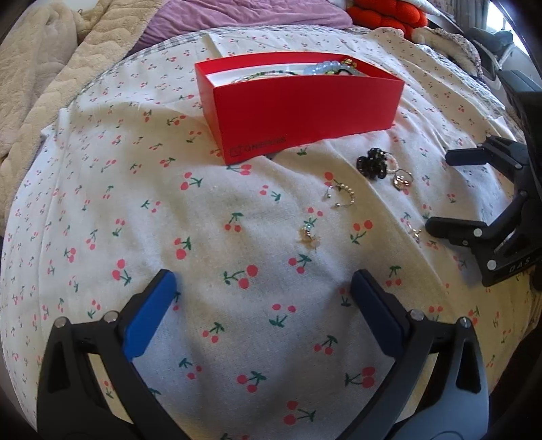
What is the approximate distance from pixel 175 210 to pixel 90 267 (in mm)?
78

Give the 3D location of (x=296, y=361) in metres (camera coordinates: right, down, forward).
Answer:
(0.016, 0.068, 0.077)

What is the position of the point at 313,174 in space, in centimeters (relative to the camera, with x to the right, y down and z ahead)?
(3.6, -2.7, 14.1)

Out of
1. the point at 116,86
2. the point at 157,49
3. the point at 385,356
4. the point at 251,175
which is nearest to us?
the point at 385,356

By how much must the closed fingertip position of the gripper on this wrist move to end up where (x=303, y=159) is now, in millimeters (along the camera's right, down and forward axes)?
(30, -74, 16)

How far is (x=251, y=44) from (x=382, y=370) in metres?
0.448

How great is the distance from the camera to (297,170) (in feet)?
0.472

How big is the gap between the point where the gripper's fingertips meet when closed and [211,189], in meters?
0.060

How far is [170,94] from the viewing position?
0.212 meters

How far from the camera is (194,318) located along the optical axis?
0.091 m

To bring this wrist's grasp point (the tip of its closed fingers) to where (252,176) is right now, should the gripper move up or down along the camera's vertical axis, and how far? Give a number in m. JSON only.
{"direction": "up", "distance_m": 0.060}

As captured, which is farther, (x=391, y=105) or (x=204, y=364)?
(x=391, y=105)

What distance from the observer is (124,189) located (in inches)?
5.39

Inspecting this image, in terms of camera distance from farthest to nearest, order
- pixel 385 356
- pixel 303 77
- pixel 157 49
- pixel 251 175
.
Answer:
pixel 157 49 → pixel 251 175 → pixel 303 77 → pixel 385 356

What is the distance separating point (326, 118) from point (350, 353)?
0.154 m

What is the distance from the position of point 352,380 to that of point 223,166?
6.00 inches

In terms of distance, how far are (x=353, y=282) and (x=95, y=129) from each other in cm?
32.9

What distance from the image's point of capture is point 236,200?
12.8 cm

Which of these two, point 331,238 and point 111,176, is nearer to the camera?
point 331,238

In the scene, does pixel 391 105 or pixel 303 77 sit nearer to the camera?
pixel 303 77

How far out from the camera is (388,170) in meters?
0.146

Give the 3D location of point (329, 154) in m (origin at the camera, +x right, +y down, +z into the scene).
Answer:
(0.050, -0.044, 0.145)

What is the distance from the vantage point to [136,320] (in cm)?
6.2

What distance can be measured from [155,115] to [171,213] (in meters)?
0.118

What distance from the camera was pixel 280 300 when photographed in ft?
0.312

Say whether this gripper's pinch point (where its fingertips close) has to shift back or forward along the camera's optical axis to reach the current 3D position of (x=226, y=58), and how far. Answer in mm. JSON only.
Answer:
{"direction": "forward", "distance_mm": 22}

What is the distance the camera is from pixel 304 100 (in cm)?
12.3
